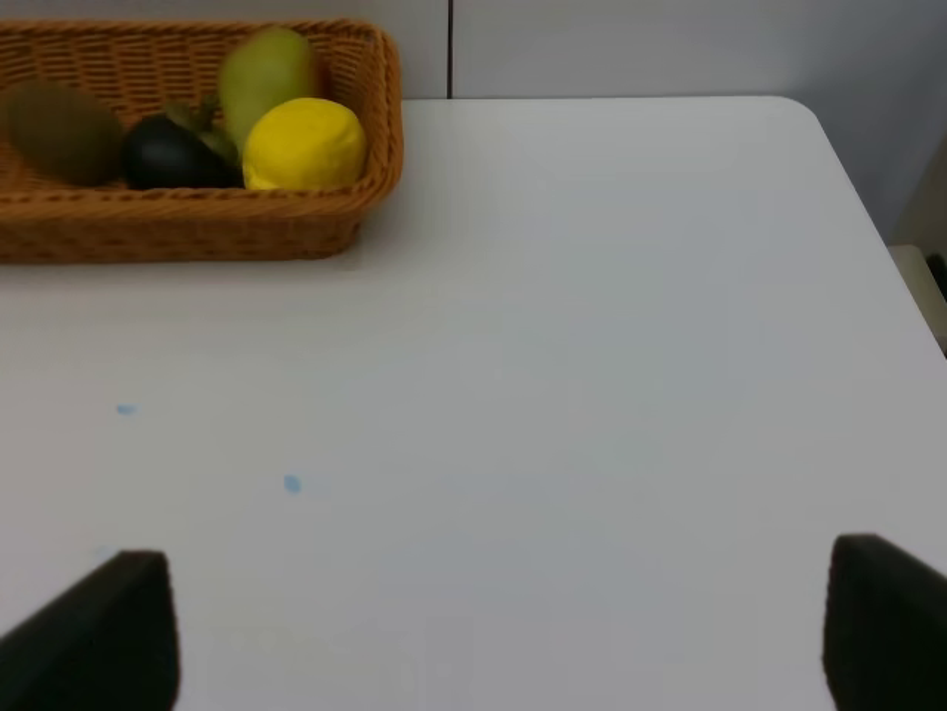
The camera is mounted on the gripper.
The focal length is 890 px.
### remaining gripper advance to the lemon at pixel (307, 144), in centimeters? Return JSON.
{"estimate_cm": 41.7}

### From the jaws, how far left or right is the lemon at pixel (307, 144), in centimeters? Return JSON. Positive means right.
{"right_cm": -9.7}

